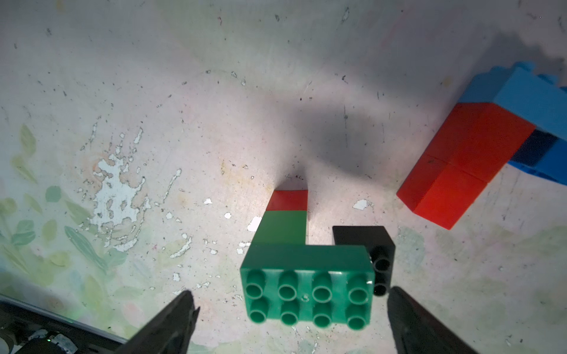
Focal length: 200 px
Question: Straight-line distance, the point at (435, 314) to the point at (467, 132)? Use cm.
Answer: 18.8

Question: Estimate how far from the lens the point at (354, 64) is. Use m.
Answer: 0.150

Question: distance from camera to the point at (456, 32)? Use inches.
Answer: 5.4

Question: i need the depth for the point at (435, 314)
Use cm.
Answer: 21.4

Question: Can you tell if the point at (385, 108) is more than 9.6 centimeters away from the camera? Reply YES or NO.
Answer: YES

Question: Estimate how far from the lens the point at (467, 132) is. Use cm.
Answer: 12.9

